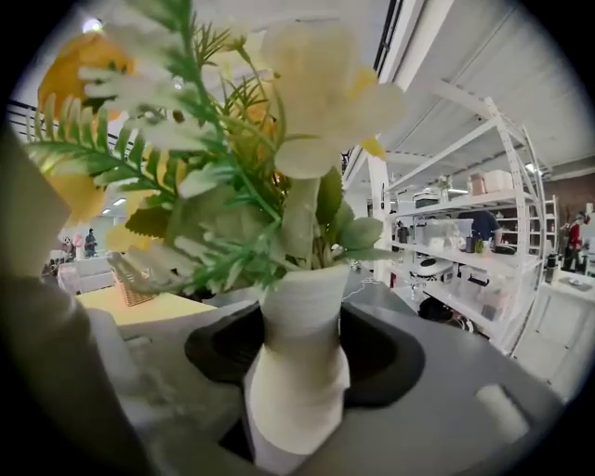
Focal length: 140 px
Along the viewing direction, how far away is the surface at [380, 183]?
Around 2.18 meters.
Along the viewing direction, how far away is the surface at [385, 305]?
Around 1.53 meters.
Along the viewing direction, how far away is the surface at [398, 215]?
Around 1.72 meters.
Along the viewing direction, how far away is the surface at [395, 298]?
Around 1.63 meters.
Along the viewing direction, how far away is the surface at [357, 195]?
Around 5.34 meters.
Along the viewing direction, how far away is the surface at [414, 172]?
Around 1.23 meters.
